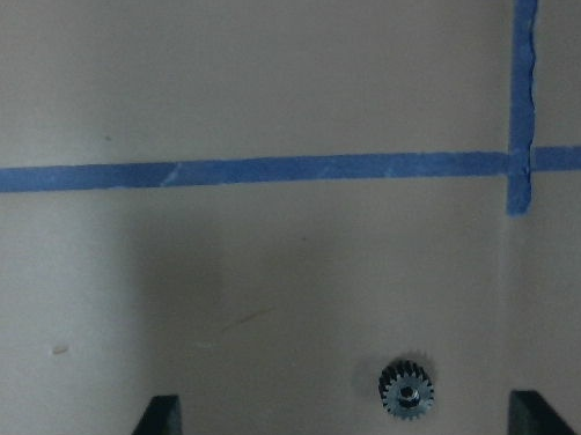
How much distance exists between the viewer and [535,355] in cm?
22.5

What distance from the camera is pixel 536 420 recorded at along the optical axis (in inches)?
5.01

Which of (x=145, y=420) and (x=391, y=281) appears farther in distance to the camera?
(x=391, y=281)

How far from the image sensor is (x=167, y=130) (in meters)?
0.212

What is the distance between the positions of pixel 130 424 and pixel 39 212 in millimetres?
98

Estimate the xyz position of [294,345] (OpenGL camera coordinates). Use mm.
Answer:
(2, -54, -226)

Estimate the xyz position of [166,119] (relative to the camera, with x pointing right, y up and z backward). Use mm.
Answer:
(-49, 38, -211)

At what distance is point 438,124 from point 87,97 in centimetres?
13.8

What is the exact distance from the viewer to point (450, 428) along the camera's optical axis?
0.231m

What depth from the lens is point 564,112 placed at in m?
0.207

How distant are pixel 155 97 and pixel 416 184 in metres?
0.108

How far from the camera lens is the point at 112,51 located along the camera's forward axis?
208mm

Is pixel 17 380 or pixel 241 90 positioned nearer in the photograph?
pixel 241 90

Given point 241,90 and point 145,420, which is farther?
point 241,90

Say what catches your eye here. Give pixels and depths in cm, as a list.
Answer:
- small dark bearing gear [406, 388]: 22.3 cm

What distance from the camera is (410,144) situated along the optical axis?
0.692ft

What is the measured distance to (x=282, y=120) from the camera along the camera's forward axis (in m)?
0.210

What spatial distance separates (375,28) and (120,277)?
14.2 cm
